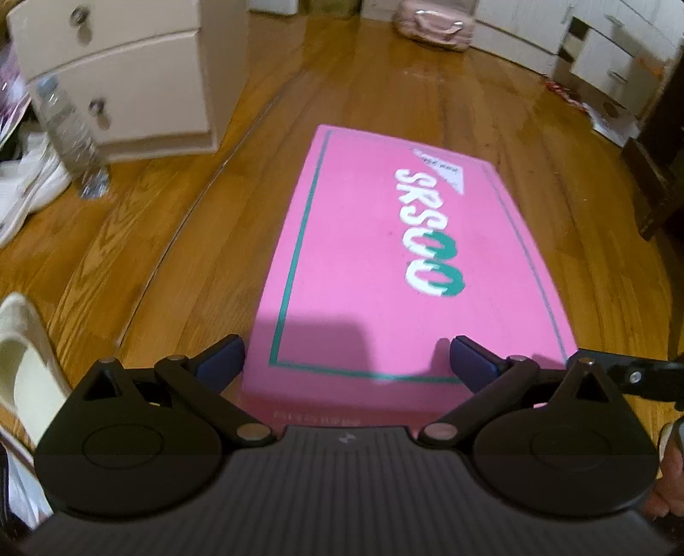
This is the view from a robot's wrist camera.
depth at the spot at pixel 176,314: 12.1 in
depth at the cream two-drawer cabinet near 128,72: 11.4 in
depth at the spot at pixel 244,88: 22.9 in
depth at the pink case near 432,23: 32.2 in
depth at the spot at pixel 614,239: 18.6 in
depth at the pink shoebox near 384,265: 6.8 in
